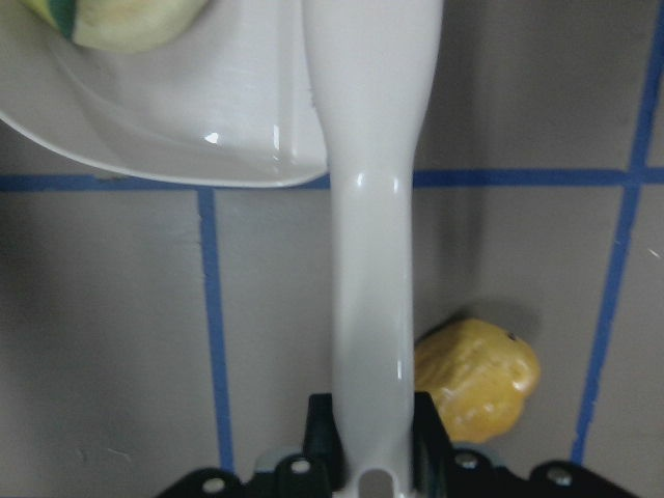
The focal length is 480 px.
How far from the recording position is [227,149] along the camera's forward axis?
259 mm

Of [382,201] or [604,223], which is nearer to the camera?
[382,201]

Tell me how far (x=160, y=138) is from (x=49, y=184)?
74 millimetres

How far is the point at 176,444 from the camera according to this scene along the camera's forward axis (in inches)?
12.90

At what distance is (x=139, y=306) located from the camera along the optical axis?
29.5 cm

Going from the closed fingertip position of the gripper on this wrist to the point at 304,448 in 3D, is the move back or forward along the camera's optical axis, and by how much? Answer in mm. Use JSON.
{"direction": "back", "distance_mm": 35}

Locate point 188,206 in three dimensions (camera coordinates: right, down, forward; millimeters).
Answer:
(-86, -22, 275)

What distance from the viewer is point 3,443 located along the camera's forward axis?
33.1 centimetres

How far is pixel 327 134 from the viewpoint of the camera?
119 mm

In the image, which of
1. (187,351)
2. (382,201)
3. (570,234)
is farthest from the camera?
(187,351)

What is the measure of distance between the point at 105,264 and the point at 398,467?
0.758 feet

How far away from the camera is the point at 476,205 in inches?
10.65

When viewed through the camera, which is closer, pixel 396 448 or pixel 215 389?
pixel 396 448

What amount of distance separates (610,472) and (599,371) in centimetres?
8.3

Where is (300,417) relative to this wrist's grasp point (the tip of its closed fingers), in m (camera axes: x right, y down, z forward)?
(-0.036, 0.054, 0.159)

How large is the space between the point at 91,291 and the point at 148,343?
0.156 feet

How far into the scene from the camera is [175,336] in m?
0.301

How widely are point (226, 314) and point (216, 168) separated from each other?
92 mm

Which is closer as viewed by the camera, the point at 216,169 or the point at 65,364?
the point at 216,169

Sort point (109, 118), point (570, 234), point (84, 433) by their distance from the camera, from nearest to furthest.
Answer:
point (109, 118) < point (570, 234) < point (84, 433)

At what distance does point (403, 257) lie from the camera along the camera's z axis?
11.6 cm

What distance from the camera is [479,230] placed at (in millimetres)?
275

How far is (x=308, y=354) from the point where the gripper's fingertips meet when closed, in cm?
14.6

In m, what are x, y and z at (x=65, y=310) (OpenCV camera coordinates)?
(-0.169, 0.040, 0.297)

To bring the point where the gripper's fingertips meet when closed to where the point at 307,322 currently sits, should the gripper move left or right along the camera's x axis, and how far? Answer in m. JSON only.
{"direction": "left", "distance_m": 0.030}

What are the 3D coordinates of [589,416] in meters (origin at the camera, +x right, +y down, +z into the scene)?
(0.165, 0.112, 0.313)

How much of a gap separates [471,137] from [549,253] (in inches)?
3.28
